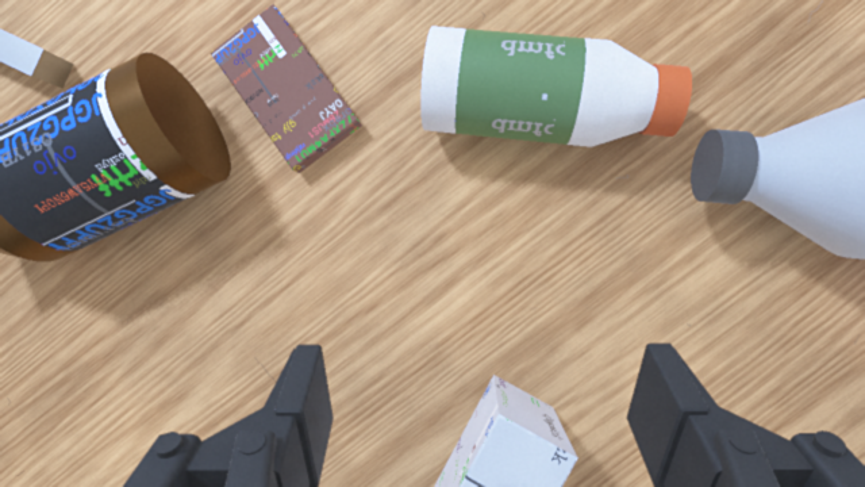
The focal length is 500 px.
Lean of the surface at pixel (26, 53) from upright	90°
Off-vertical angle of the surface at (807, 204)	35°
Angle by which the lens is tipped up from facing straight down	6°
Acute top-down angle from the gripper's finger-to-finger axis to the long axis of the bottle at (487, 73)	7°
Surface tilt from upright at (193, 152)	0°
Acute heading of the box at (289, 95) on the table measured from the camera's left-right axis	54°
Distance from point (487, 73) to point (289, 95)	4.1 in
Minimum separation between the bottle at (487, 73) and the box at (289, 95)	1.4 in
